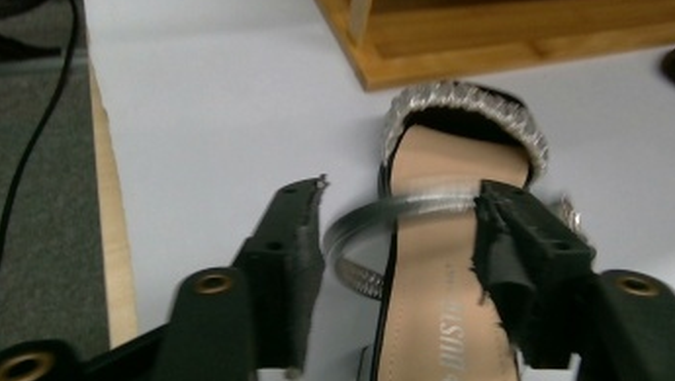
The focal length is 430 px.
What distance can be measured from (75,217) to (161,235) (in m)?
0.956

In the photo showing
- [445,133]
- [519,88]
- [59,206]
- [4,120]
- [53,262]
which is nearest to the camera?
[445,133]

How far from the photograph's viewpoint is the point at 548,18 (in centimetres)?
37.3

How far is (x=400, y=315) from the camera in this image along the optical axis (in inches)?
6.26

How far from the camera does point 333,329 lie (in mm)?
196

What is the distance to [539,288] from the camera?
76mm

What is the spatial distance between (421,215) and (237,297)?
13.3 centimetres

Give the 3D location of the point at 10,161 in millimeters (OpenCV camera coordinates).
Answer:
(-806, -73, 1096)

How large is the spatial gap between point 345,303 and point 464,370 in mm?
71

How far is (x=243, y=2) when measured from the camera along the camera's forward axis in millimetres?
337

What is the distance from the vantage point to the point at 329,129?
268 mm

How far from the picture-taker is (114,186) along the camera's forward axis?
9.08 inches

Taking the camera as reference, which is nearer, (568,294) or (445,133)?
(568,294)

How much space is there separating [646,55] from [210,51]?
0.371 m

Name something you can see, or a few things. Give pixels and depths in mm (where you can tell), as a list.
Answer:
- three-tier bamboo rack (537,38): 351 mm
- cable (14,182)

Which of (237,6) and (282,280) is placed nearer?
(282,280)

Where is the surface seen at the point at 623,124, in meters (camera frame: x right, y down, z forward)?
(0.215, -0.050, 0.305)

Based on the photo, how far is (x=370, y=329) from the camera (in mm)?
197
